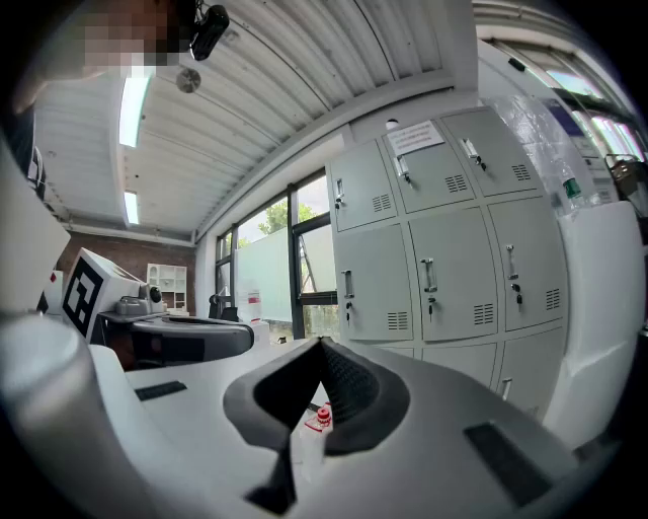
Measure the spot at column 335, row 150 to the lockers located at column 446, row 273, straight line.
The distance is about 1.63m.

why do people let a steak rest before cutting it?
resting helps the meat hold on to more of its juices when you slice it.

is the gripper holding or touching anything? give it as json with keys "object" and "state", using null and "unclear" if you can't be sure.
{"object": "clear bottle with a red cap", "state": "between the jaws, unclear if gripped"}

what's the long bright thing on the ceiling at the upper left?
a fluorescent-style ceiling light

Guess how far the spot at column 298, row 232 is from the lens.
Approximately 1.76m.

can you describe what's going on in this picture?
it's a wide fisheye view of an indoor room with a white ribbed ceiling, big dark-framed windows and a bank of grey metal storage units on the right. a pale gripper with black jaws fills the bottom of the view, and there's a white box with a black pattern over on the left. part of a person with a blurred-out face shows at the top left.

